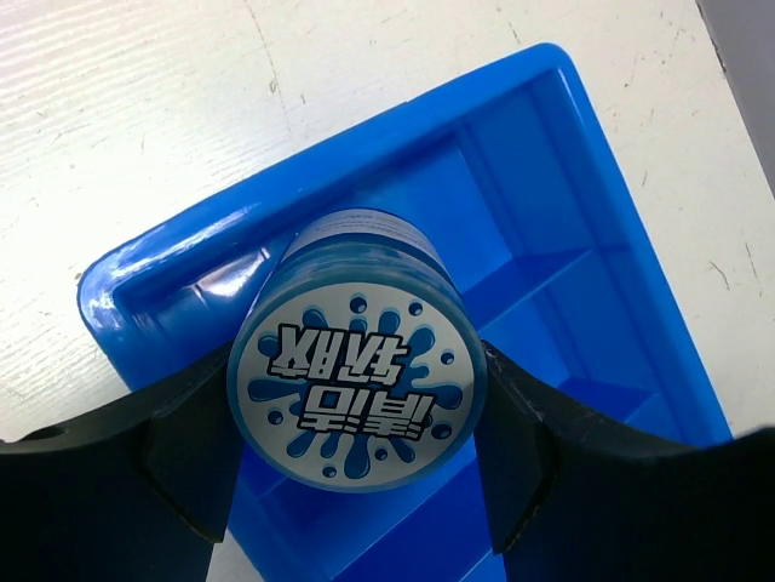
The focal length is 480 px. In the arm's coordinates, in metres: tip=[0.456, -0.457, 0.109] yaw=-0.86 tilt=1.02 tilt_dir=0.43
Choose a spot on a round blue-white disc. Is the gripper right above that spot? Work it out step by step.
Round blue-white disc: at (357, 364)
Going straight down, the gripper lands at: (361, 349)
Error right in the image ≈ -0.016 m
Error up in the image ≈ -0.002 m
Image right, in the arm's axes = (cos(yaw), sin(yaw)) = (cos(-0.86), sin(-0.86)) = (0.652, -0.758)
Image up, in the arm's axes = (-sin(yaw), cos(yaw)) = (0.758, 0.652)
Move = error right · image right + error up · image up = -0.016 · (0.652, -0.758) + (-0.002) · (0.758, 0.652) = (-0.012, 0.011) m
Goal = tip + move = (0.456, -0.457) + (-0.012, 0.011) = (0.444, -0.446) m
Length of the move = √((-0.012)² + 0.011²) = 0.016 m
Lined up (within 0.02 m)? 0.016 < 0.02, so yes
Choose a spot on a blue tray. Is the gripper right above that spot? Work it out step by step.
Blue tray: at (182, 249)
Going straight down, the gripper lands at: (361, 349)
Error right in the image ≈ -0.053 m
Error up in the image ≈ 0.027 m
Image right, in the arm's axes = (cos(yaw), sin(yaw)) = (cos(-0.86), sin(-0.86)) = (0.652, -0.758)
Image up, in the arm's axes = (-sin(yaw), cos(yaw)) = (0.758, 0.652)
Move = error right · image right + error up · image up = -0.053 · (0.652, -0.758) + 0.027 · (0.758, 0.652) = (-0.014, 0.058) m
Goal = tip + move = (0.456, -0.457) + (-0.014, 0.058) = (0.442, -0.399) m
Length of the move = √((-0.014)² + 0.058²) = 0.060 m
Lined up (within 0.02 m)? 0.060 ≥ 0.02, so no
